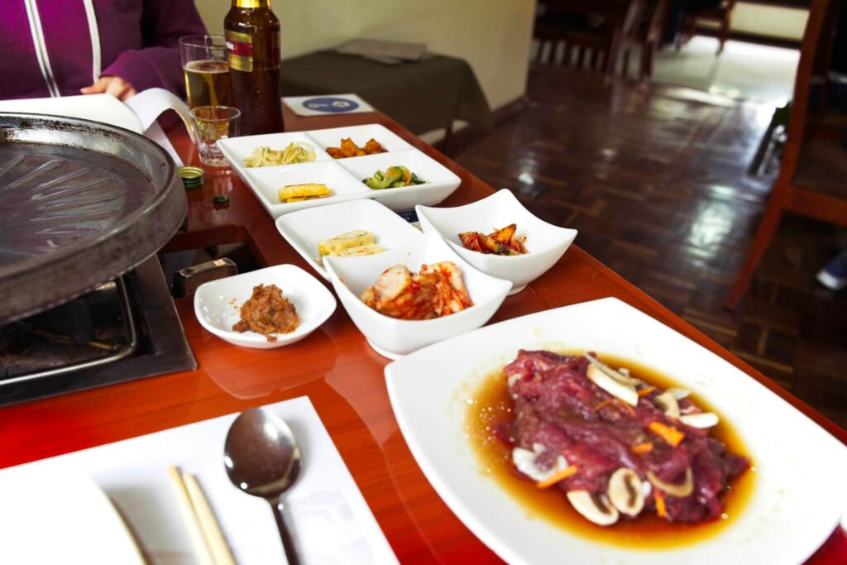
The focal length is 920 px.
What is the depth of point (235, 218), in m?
0.877
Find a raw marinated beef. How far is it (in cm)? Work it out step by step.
Position in the image: (614, 437)
Endpoints: (507, 381), (722, 490)
Size in pixels = √((722 - 507)² + (490 - 381)²) = 241 px
True size ≈ 15.7 cm
Distance from the camera = focal length × true size / size in pixels = 920 × 15.7 / 241 = 59.9 cm
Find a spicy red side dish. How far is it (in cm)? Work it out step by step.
Position in the image: (418, 292)
Endpoints: (361, 295), (466, 289)
Size in pixels = √((466 - 361)² + (295 - 289)²) = 105 px
True size ≈ 8.1 cm
Distance from the camera = focal length × true size / size in pixels = 920 × 8.1 / 105 = 71.0 cm
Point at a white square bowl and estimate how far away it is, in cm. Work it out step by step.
Position in the image: (412, 330)
Endpoints: (336, 291), (501, 302)
Size in pixels = √((501 - 336)² + (302 - 291)²) = 165 px
True size ≈ 12.6 cm
Distance from the camera = focal length × true size / size in pixels = 920 × 12.6 / 165 = 70.3 cm
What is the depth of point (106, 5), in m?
1.077
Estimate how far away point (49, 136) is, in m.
0.754
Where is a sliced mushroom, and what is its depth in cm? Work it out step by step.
Position in the image: (531, 465)
Endpoints: (512, 457), (567, 467)
Size in pixels = √((567 - 512)² + (467 - 457)²) = 56 px
True size ≈ 3.6 cm
Distance from the camera = focal length × true size / size in pixels = 920 × 3.6 / 56 = 59.1 cm
